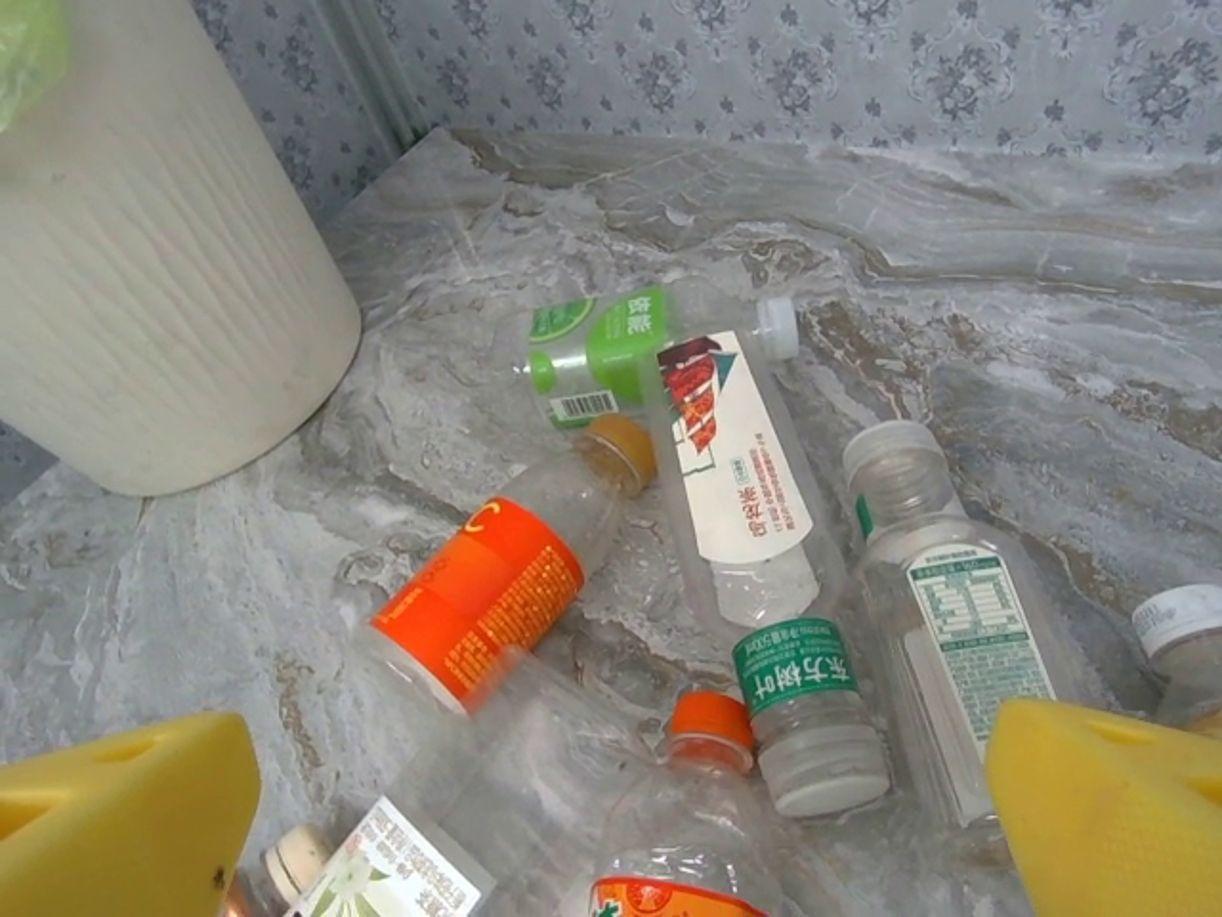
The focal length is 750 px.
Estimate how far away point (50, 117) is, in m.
0.317
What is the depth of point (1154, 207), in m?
0.417
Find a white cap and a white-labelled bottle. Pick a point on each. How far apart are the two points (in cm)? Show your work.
White cap: pixel (1180, 612), depth ~ 23.6 cm
White-labelled bottle: pixel (969, 635), depth ~ 23.6 cm
Gap in the image plane ~ 6.9 cm
Depth gap = 23.6 - 23.6 = 0.0 cm
Total distance = sqrt(gap in the image plane**2 + depth gap**2) = sqrt(6.9**2 + 0.0**2) = 6.9 cm
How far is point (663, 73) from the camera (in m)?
0.595
